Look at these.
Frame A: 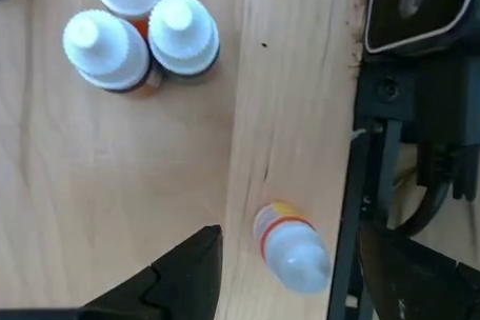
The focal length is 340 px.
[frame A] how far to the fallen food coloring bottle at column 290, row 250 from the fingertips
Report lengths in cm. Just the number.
1.8
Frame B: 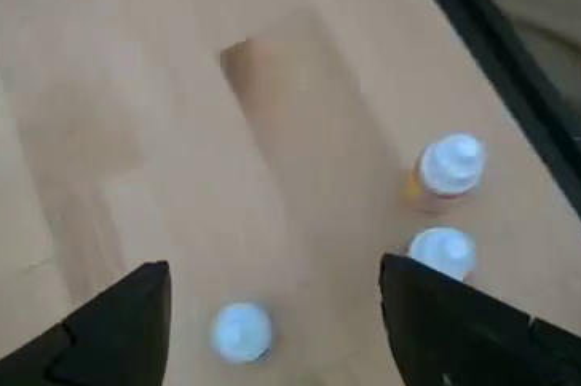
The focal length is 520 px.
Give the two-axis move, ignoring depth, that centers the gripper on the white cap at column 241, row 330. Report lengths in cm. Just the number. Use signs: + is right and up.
(-0.5, -3.6)
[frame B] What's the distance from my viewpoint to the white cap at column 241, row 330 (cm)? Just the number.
14.9
